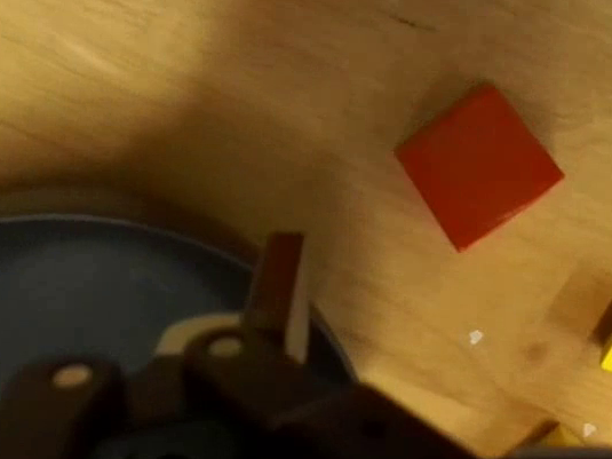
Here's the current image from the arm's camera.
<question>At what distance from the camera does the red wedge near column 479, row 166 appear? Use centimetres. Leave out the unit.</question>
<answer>25.9</answer>
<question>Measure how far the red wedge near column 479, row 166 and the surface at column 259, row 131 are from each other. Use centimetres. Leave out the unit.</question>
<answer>7.2</answer>
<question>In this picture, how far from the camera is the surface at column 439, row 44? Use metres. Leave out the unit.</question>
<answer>0.266</answer>
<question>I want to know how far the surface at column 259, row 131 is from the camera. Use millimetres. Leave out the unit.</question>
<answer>274</answer>
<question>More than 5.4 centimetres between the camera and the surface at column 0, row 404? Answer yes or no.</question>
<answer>Yes.</answer>
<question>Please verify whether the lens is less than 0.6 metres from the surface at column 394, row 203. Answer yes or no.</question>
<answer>Yes.</answer>
